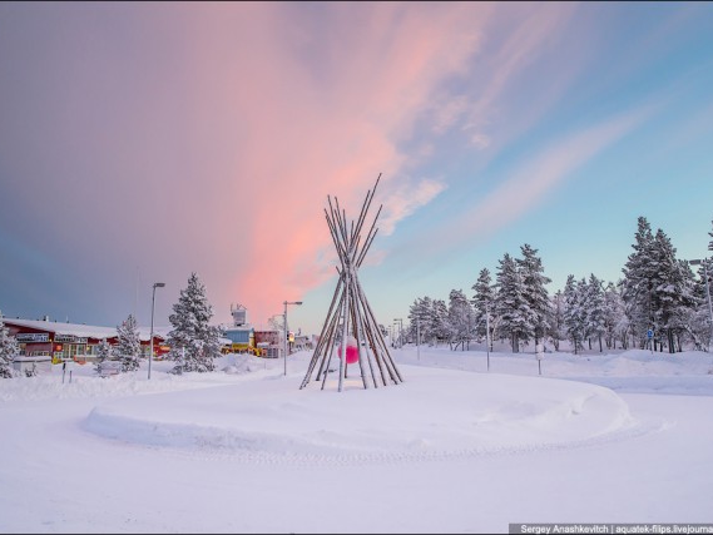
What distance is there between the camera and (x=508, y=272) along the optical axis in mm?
44251

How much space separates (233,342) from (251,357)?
77.3 ft

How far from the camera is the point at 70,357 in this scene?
73.4 ft

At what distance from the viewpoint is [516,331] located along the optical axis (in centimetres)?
4240

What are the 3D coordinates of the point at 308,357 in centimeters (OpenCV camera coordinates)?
(-465, 885, 4469)

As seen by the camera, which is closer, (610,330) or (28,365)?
(28,365)

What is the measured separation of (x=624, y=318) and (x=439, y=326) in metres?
26.9

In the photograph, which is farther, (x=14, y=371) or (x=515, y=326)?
(x=515, y=326)

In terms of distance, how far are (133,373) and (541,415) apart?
75.0 feet

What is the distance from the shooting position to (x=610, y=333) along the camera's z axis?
173 ft

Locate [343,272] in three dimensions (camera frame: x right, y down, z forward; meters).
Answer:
(-0.40, 0.16, 14.78)

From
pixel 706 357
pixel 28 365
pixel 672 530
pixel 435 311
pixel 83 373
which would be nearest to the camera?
pixel 672 530

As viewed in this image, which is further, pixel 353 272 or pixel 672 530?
pixel 353 272

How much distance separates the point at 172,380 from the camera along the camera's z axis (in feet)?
77.0

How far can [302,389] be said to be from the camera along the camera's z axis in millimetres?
13307

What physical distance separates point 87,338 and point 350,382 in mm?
23851

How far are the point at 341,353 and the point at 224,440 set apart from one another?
5076 millimetres

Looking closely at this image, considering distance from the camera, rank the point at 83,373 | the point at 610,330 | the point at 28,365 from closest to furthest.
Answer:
the point at 28,365
the point at 83,373
the point at 610,330

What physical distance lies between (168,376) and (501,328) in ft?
99.7

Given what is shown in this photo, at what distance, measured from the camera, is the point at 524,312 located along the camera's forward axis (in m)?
42.4

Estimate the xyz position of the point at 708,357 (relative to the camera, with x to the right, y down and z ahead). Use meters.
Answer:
(16.15, 4.14, 20.45)

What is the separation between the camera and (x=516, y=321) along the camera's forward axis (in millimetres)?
42030

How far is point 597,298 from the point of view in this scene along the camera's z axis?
51.3 metres
